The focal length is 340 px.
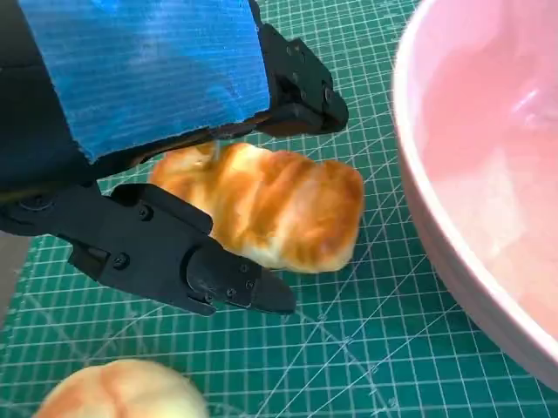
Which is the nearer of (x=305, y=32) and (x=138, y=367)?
(x=138, y=367)

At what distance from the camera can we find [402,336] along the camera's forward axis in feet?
0.52

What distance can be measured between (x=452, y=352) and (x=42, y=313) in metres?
0.22

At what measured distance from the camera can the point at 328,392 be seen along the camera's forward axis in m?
0.15

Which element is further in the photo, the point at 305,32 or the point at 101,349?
the point at 305,32

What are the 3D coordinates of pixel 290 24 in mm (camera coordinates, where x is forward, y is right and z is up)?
(284, 11, 156)

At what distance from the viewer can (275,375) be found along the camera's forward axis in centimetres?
16.1

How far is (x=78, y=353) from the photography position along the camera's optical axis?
0.18 m

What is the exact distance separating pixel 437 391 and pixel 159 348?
134 millimetres

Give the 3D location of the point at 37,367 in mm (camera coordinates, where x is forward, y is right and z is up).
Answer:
(182, -129, -84)

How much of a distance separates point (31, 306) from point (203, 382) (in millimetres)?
118

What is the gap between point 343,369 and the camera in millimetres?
157

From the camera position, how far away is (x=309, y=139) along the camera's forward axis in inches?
8.79

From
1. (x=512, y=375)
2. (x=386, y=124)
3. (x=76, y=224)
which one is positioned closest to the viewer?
(x=76, y=224)

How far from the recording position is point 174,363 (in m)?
0.17

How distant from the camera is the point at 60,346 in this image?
0.18m

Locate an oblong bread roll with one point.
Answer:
(271, 210)

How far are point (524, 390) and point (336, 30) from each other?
0.26 meters
